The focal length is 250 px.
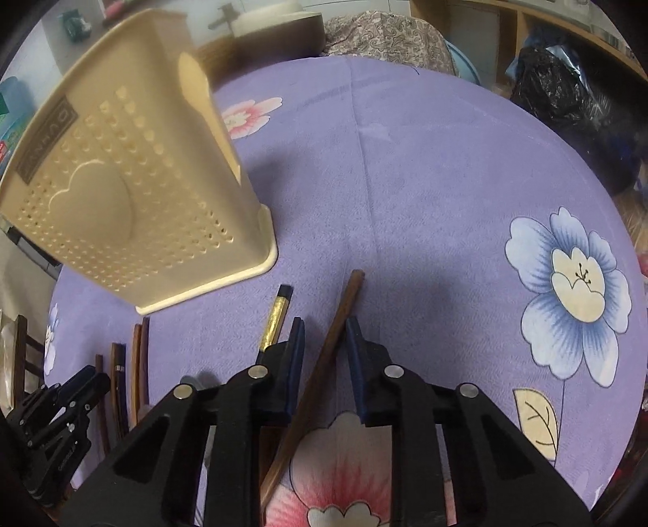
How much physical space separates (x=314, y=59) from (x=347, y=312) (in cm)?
47.5

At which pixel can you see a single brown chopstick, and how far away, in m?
[336,324], 0.127 m

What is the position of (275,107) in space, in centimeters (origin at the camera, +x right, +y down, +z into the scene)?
(-6.8, -21.2, 29.2)

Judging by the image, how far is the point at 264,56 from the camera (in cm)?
46.1

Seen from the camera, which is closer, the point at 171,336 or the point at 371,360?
the point at 371,360

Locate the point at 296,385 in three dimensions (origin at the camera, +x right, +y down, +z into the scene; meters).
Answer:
(-0.010, 0.045, 0.083)

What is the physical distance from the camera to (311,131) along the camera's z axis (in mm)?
235

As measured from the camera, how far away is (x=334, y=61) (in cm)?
34.4

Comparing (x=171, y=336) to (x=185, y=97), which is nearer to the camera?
(x=185, y=97)

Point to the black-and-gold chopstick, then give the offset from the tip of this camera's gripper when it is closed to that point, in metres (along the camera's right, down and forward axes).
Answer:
[278, 320], offset (-0.027, -0.004, 0.006)

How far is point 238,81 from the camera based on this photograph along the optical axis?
36.7 centimetres

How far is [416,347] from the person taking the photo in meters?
0.12

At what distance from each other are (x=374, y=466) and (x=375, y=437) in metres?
0.02

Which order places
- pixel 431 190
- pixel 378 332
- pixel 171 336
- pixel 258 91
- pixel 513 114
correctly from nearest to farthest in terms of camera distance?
pixel 378 332 → pixel 171 336 → pixel 431 190 → pixel 513 114 → pixel 258 91

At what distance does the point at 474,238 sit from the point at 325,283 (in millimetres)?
100

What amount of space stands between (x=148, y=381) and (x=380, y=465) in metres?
0.16

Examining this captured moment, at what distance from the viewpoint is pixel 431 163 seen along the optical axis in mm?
181

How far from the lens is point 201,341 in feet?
0.46

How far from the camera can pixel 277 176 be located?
207 mm
